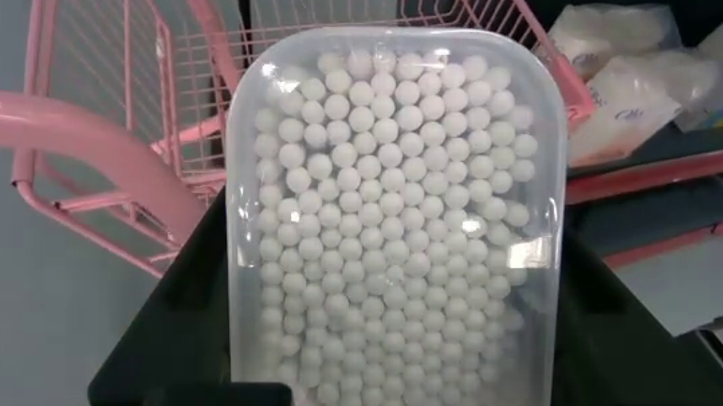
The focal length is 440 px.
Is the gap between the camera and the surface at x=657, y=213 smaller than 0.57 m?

No.

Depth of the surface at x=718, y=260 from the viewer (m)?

1.189 m.

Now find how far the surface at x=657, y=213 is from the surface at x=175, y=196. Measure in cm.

131.0 cm.

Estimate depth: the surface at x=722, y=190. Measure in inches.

50.8 in.

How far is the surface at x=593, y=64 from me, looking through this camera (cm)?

58.0 cm.

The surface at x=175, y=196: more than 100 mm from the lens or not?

Yes.

